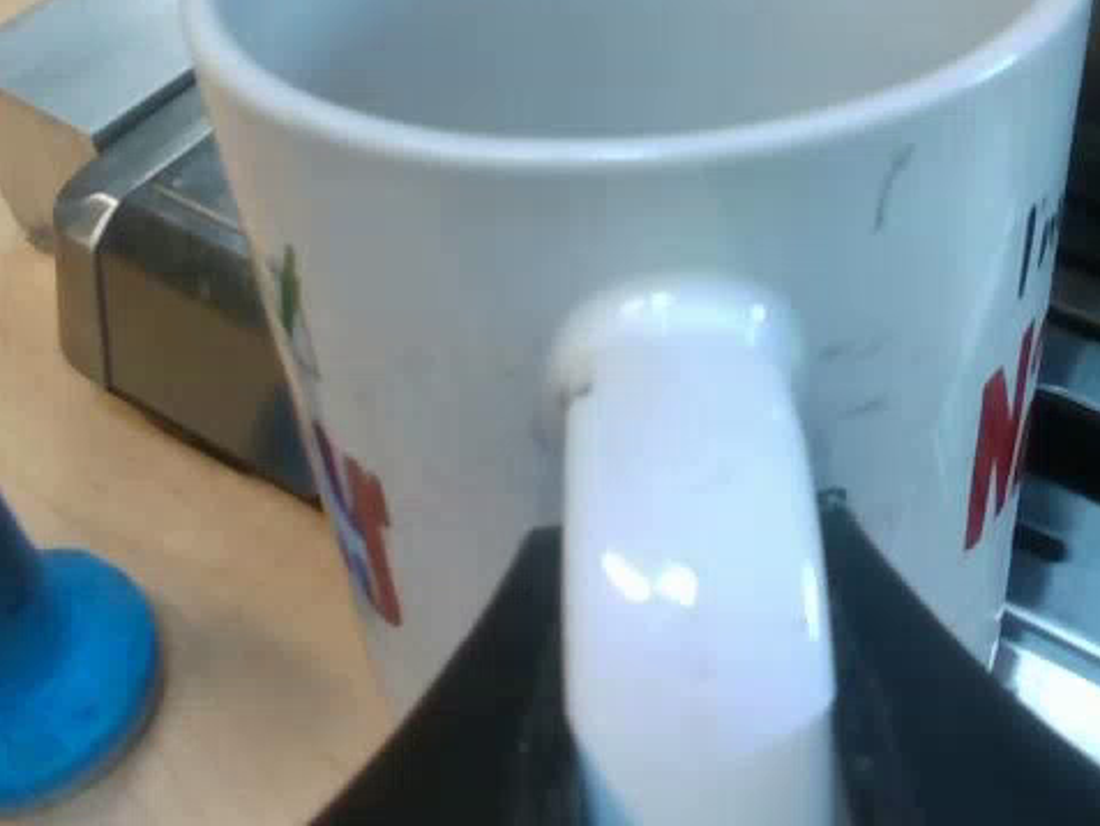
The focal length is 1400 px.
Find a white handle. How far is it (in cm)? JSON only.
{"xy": [688, 573], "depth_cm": 8.7}
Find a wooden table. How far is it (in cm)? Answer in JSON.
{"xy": [1, 250], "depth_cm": 35.6}
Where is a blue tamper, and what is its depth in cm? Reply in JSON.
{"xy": [8, 640], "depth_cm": 24.2}
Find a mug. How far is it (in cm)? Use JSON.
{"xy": [483, 298], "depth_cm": 10.8}
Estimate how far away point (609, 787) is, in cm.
8.3
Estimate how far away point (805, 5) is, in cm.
16.5
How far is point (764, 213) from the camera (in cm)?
10.4
